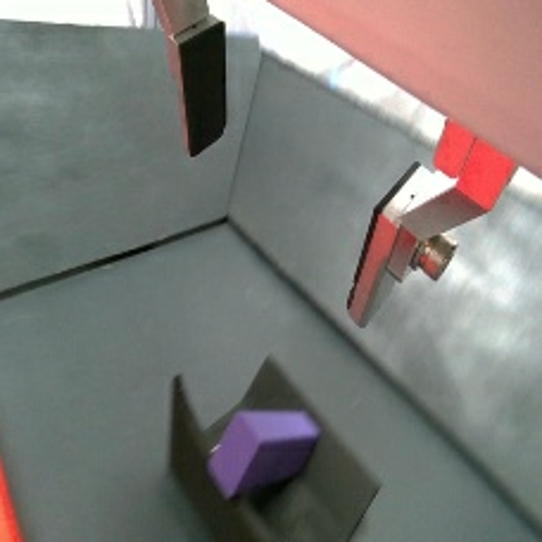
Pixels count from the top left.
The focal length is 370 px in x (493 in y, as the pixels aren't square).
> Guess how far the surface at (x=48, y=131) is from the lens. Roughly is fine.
39 cm
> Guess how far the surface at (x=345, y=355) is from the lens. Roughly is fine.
41 cm
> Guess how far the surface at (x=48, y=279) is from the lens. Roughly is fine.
38 cm
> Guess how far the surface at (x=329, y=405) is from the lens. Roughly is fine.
36 cm
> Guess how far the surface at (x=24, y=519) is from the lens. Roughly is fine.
23 cm
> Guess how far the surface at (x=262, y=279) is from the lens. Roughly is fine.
47 cm
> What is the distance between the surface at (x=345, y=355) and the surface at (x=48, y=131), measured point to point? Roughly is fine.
37 cm
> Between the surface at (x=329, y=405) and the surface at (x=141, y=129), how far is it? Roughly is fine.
33 cm
